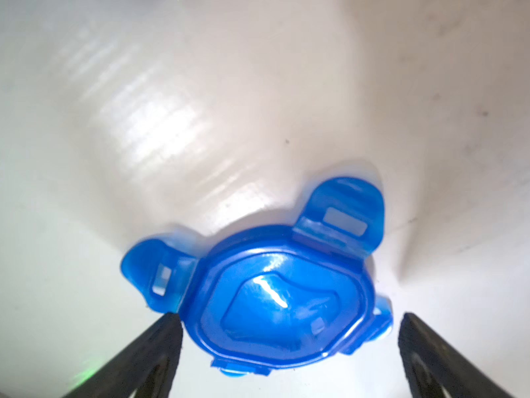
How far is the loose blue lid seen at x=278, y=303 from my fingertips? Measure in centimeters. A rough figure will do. Approx. 1 centimeter
